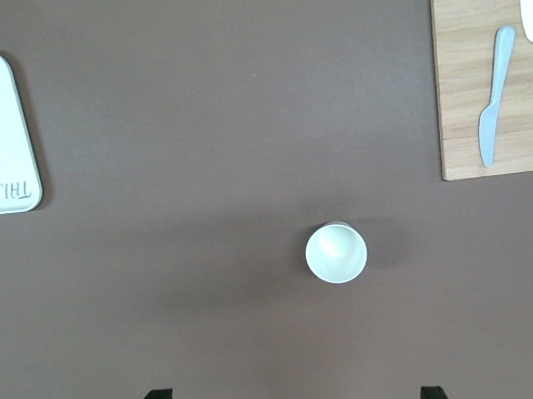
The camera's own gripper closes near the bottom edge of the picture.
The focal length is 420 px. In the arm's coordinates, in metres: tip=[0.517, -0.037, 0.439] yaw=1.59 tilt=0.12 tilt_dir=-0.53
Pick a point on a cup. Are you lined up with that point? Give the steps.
Cup: at (335, 250)
Spot straight below the gripper: (331, 225)
Offset right in the picture ~ 0.003 m
Offset up in the picture ~ -0.043 m
Picture right, in the arm's axes = (cos(yaw), sin(yaw)) = (cos(1.59), sin(1.59)) = (-0.019, 1.000)
Picture up, in the arm's axes = (-sin(yaw), cos(yaw)) = (-1.000, -0.019)
Move = offset right * picture right + offset up * picture up = 0.003 * (-0.019, 1.000) + (-0.043) * (-1.000, -0.019) = (0.043, 0.004) m
New position = tip + move = (0.517, -0.037) + (0.043, 0.004) = (0.560, -0.033) m
Length of the move = sqrt(0.043**2 + 0.004**2) = 0.043 m
Lined up (within 0.02 m)? 0.043 >= 0.02, so no
